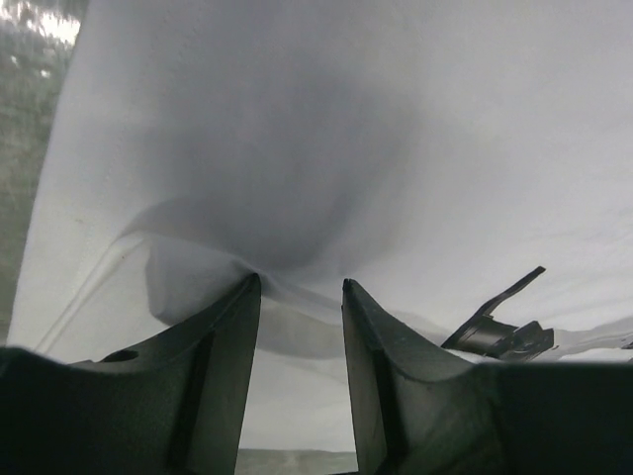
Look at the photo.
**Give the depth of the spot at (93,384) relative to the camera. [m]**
0.044 m

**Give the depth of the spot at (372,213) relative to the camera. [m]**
0.143 m

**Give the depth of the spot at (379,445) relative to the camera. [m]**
0.066 m

